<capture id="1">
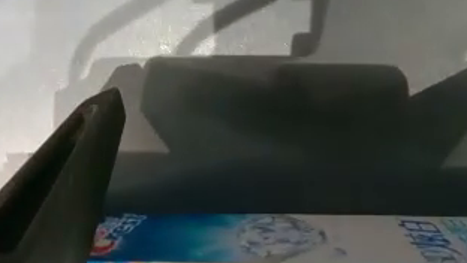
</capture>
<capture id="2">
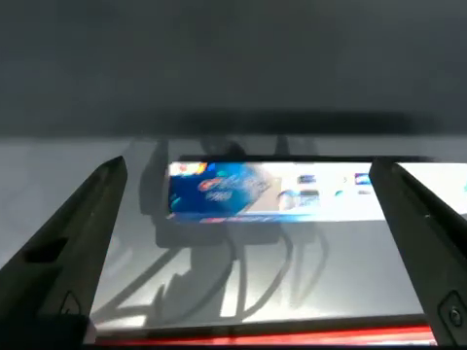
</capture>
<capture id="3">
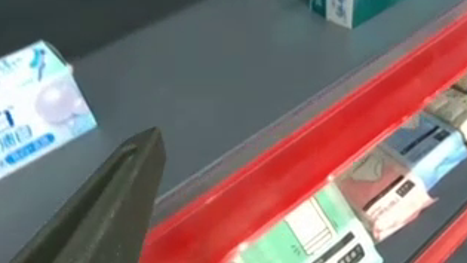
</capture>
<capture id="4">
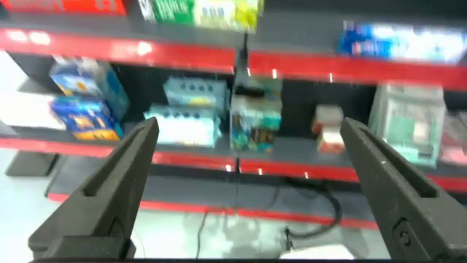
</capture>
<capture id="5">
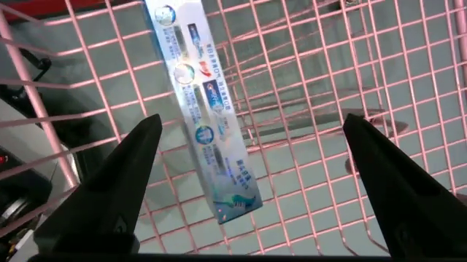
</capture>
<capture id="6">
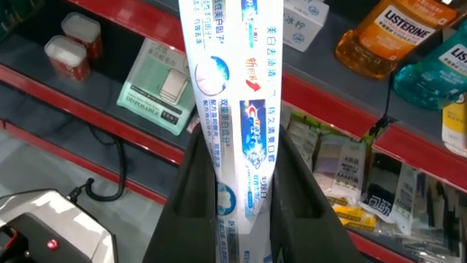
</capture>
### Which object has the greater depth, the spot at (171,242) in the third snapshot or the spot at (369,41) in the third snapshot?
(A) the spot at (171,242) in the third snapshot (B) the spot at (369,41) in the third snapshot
B

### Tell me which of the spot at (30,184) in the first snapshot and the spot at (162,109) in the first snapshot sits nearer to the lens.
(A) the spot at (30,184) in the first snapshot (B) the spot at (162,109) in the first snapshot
A

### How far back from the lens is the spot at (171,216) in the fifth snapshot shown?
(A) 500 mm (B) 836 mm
B

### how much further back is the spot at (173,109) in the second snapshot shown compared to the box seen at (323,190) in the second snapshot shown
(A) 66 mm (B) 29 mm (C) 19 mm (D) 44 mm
D

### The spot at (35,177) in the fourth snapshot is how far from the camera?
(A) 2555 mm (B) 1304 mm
B

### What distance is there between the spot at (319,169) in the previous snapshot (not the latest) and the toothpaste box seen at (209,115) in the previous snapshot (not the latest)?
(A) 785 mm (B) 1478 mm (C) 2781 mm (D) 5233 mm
A

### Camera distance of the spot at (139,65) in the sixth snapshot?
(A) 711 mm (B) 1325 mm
A

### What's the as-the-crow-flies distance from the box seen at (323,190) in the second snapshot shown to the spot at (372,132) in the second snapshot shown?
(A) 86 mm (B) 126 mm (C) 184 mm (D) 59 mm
A

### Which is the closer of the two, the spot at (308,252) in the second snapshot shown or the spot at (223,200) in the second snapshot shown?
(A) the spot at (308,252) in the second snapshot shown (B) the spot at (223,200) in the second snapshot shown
B

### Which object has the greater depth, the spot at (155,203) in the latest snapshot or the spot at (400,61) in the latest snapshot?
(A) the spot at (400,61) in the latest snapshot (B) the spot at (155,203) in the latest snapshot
B

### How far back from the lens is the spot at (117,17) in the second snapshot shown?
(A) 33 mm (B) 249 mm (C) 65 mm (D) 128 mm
B

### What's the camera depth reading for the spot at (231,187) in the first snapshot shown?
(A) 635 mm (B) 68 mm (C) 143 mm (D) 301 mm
C

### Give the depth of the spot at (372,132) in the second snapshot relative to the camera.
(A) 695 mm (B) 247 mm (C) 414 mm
B

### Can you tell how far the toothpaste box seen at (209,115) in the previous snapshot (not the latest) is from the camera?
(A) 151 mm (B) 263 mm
A

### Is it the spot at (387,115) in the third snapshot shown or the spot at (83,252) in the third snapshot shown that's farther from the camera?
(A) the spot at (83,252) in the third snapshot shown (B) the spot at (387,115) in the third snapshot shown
B

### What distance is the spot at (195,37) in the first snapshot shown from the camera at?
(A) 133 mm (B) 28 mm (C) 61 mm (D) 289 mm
A

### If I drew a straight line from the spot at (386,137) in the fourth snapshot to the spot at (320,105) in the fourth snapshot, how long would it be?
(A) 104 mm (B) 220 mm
B

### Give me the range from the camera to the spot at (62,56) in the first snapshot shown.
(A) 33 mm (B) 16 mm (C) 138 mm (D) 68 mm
C

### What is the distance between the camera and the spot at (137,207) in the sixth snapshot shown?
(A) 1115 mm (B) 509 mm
A

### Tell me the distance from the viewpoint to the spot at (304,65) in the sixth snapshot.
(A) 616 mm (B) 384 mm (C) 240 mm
B

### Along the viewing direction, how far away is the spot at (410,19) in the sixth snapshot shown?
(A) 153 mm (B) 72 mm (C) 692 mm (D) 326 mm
D

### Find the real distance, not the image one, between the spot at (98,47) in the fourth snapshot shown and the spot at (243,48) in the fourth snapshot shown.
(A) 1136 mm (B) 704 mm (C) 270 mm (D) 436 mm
C

